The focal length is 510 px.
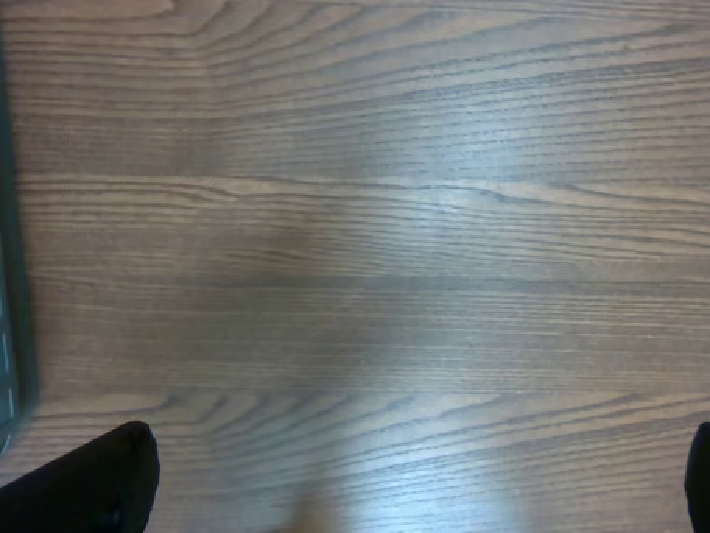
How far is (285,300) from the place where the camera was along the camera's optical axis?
1.260 ft

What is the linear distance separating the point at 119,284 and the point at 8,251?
0.076 meters

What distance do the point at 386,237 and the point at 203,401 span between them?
0.610 ft

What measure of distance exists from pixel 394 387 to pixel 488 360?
75 mm

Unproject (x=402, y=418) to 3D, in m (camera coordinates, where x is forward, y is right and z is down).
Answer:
(0.389, 0.037, 0.118)

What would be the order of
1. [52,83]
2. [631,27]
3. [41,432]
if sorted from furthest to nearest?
[41,432]
[52,83]
[631,27]

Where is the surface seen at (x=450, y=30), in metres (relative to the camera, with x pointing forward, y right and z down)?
(0.359, 0.069, -0.170)

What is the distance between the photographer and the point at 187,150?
0.376 metres

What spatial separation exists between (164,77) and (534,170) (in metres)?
0.274

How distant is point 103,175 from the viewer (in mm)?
381

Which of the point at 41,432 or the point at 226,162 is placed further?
the point at 41,432

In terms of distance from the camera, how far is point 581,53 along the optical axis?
1.166ft

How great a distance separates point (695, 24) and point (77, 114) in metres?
0.453

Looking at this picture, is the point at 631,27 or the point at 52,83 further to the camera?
the point at 52,83

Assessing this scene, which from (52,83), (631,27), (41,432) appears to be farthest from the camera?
(41,432)

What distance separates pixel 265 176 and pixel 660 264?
307 mm

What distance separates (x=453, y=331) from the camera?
38.0cm

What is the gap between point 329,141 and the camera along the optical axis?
371 millimetres

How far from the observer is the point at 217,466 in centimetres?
40.0

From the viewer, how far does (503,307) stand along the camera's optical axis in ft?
1.236

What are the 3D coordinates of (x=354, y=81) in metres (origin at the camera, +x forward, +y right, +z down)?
(0.366, 0.000, -0.132)

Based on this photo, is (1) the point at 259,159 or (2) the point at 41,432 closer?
(1) the point at 259,159

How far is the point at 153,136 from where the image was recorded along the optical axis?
376 millimetres
